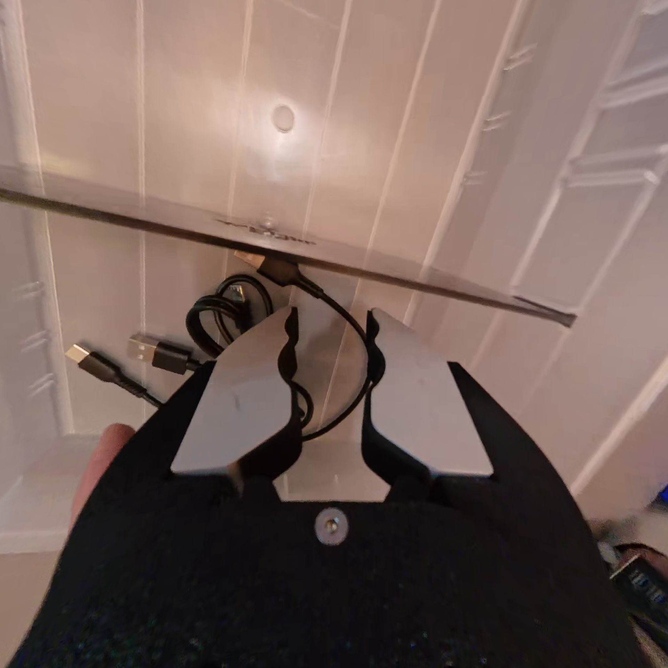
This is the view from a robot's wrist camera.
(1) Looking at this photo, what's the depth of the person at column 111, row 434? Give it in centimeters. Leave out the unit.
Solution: 11.4
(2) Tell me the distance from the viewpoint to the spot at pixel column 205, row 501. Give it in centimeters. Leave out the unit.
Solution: 5.6
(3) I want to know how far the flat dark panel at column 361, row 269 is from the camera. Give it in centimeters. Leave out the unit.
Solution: 7.4
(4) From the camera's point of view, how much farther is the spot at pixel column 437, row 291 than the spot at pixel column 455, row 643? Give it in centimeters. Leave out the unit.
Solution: 4.4
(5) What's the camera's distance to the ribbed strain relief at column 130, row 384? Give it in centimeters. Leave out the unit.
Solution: 14.5
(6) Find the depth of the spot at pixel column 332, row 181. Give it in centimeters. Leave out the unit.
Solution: 13.0
